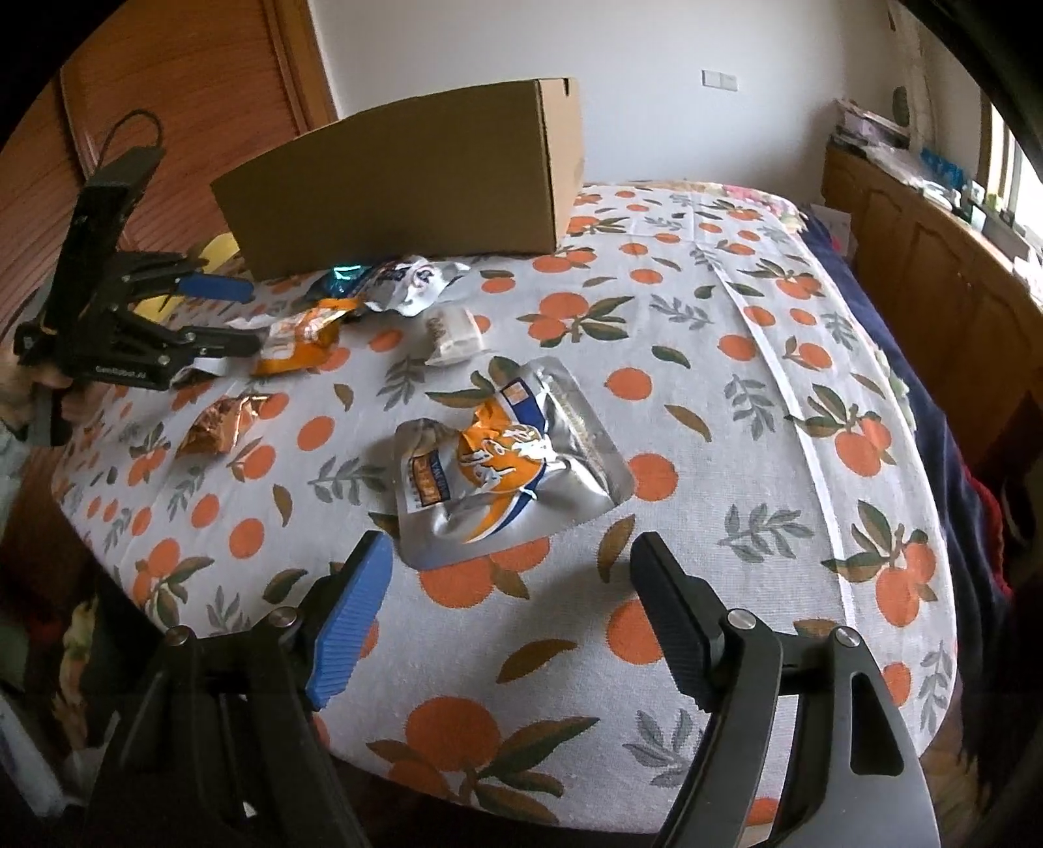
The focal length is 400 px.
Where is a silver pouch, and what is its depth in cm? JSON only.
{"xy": [509, 463], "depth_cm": 13.8}
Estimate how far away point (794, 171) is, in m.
1.289
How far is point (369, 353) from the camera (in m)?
0.210
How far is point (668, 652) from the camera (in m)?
0.080
